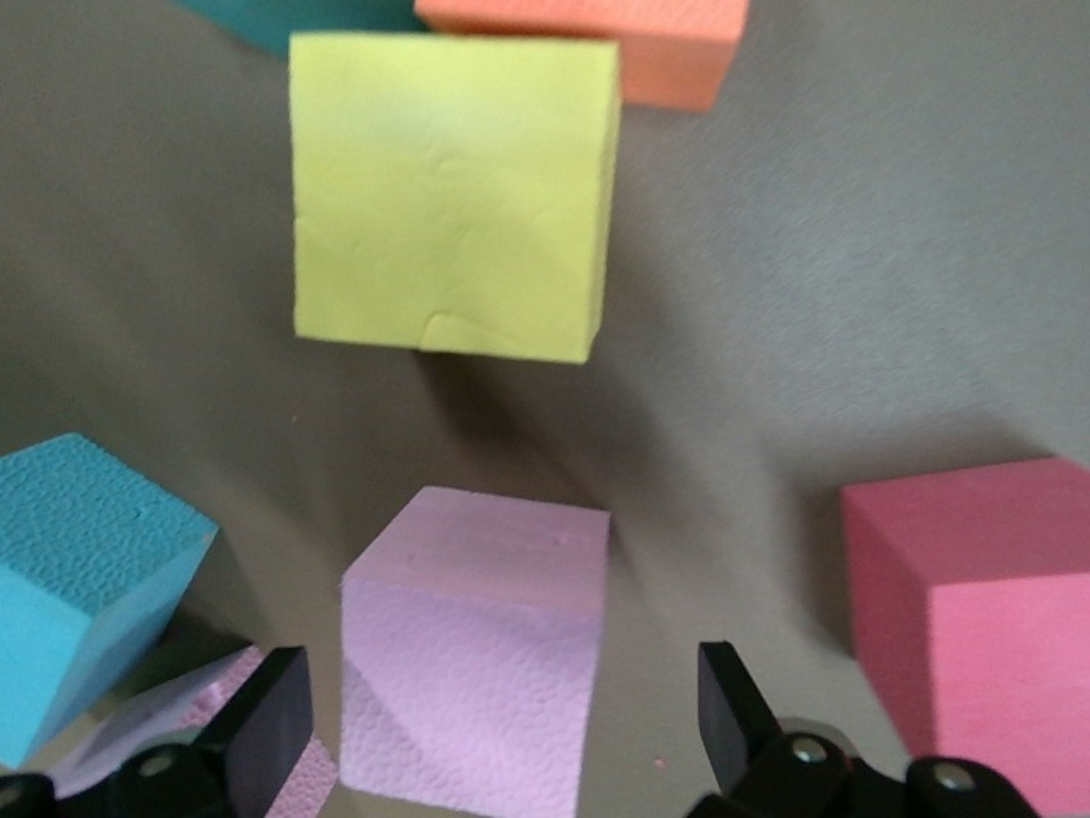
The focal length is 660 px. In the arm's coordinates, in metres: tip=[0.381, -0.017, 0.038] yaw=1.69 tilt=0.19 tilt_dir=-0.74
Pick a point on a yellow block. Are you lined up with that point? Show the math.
Yellow block: pixel (455, 157)
Where the gripper would land: (505, 651)
Error right in the image ~ -0.004 m
Error up in the image ~ 0.114 m
Image right, in the arm's axes = (cos(yaw), sin(yaw)) = (cos(1.69), sin(1.69)) = (-0.119, 0.993)
Image up, in the arm's axes = (-sin(yaw), cos(yaw)) = (-0.993, -0.119)
Move = error right * image right + error up * image up = -0.004 * (-0.119, 0.993) + 0.114 * (-0.993, -0.119) = (-0.113, -0.018) m
Target = tip + move = (0.381, -0.017) + (-0.113, -0.018) = (0.268, -0.035) m
Distance to move = sqrt((-0.113)**2 + (-0.018)**2) = 0.114 m
Lined up (within 0.02 m)? 0.114 >= 0.02, so no
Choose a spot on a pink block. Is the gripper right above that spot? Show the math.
Pink block: pixel (183, 702)
Where the gripper would land: (505, 651)
Error right in the image ~ -0.105 m
Error up in the image ~ -0.036 m
Image right, in the arm's axes = (cos(yaw), sin(yaw)) = (cos(1.69), sin(1.69)) = (-0.119, 0.993)
Image up, in the arm's axes = (-sin(yaw), cos(yaw)) = (-0.993, -0.119)
Move = error right * image right + error up * image up = -0.105 * (-0.119, 0.993) + (-0.036) * (-0.993, -0.119) = (0.048, -0.100) m
Target = tip + move = (0.381, -0.017) + (0.048, -0.100) = (0.429, -0.117) m
Distance to move = sqrt(0.048**2 + (-0.100)**2) = 0.111 m
Lined up (within 0.02 m)? 0.111 >= 0.02, so no
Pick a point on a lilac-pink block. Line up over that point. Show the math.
Lilac-pink block: pixel (474, 600)
Where the gripper would land: (505, 651)
Error right in the image ~ -0.002 m
Error up in the image ~ 0.025 m
Image right, in the arm's axes = (cos(yaw), sin(yaw)) = (cos(1.69), sin(1.69)) = (-0.119, 0.993)
Image up, in the arm's axes = (-sin(yaw), cos(yaw)) = (-0.993, -0.119)
Move = error right * image right + error up * image up = -0.002 * (-0.119, 0.993) + 0.025 * (-0.993, -0.119) = (-0.025, -0.005) m
Target = tip + move = (0.381, -0.017) + (-0.025, -0.005) = (0.356, -0.022) m
Distance to move = sqrt((-0.025)**2 + (-0.005)**2) = 0.025 m
Lined up before the move (within 0.02 m)? 0.025 >= 0.02, so no
